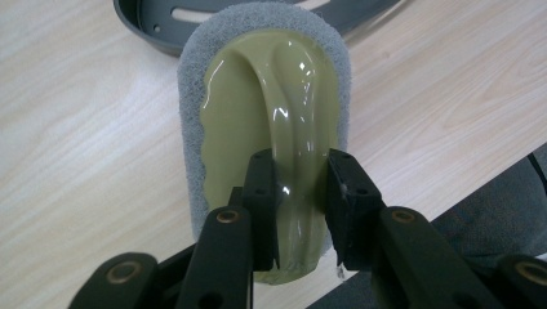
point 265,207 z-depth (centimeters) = 7.5
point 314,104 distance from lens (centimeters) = 9.7
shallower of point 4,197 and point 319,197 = point 319,197
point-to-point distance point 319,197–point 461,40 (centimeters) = 22.0
